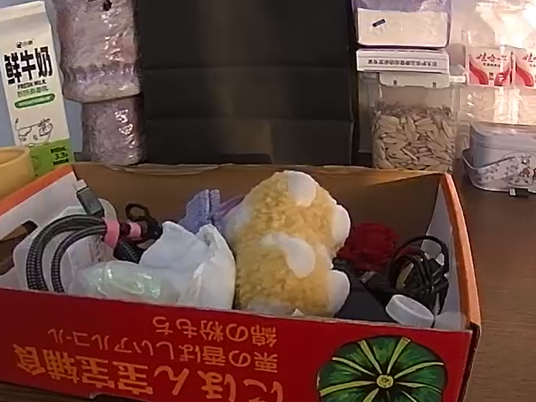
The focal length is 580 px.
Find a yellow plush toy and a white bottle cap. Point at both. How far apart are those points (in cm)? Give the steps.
Yellow plush toy: at (288, 229), depth ≈ 30.9 cm
White bottle cap: at (404, 310), depth ≈ 31.6 cm
Gap in the image plane ≈ 8.3 cm
Depth gap = 31.6 − 30.9 = 0.7 cm
Distance = √(gap in the image plane² + depth gap²) = √(8.3² + 0.7²) = 8.3 cm
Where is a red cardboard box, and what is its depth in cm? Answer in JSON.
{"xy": [314, 376], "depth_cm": 25.9}
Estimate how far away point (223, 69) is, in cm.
65.0
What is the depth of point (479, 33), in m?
0.594
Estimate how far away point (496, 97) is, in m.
0.602
